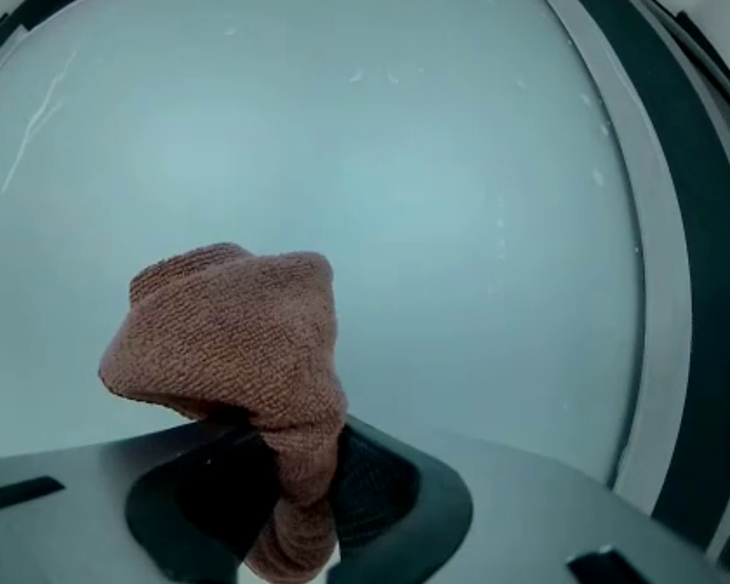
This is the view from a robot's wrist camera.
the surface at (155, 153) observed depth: 17.9 cm
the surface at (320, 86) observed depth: 19.7 cm
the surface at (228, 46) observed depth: 18.9 cm
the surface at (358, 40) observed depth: 20.2 cm
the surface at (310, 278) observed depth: 8.3 cm
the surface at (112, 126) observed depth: 17.2 cm
